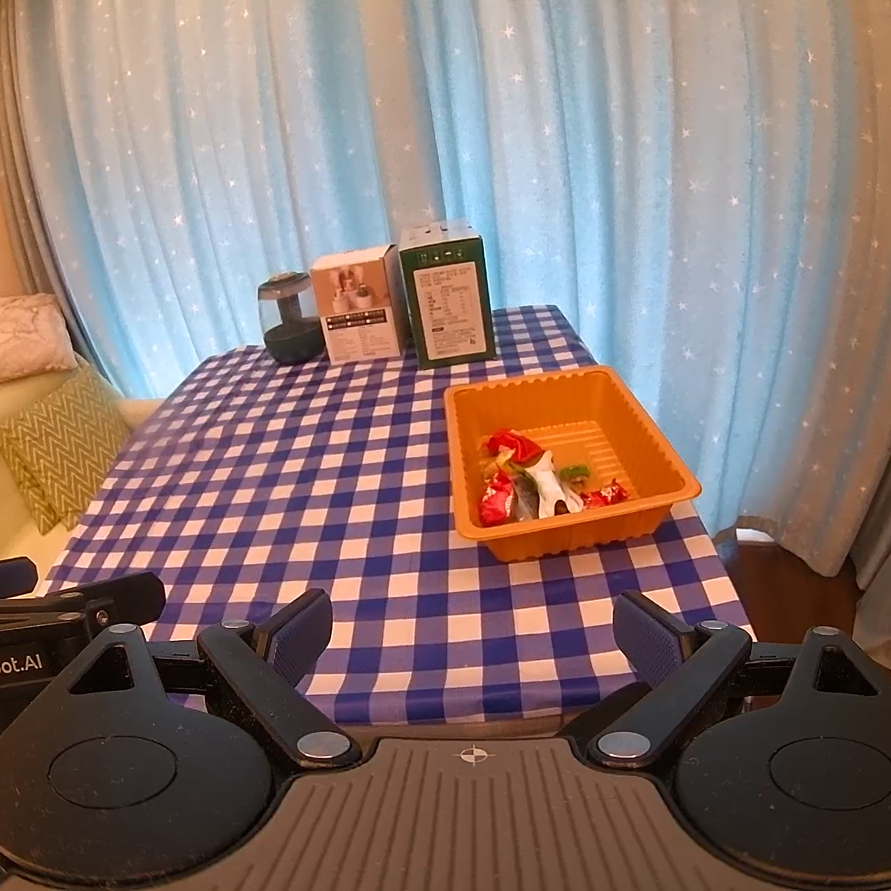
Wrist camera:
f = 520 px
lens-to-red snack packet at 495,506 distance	0.47 m
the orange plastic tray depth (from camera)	0.64 m
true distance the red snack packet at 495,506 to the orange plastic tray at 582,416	0.23 m
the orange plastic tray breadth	0.22 m
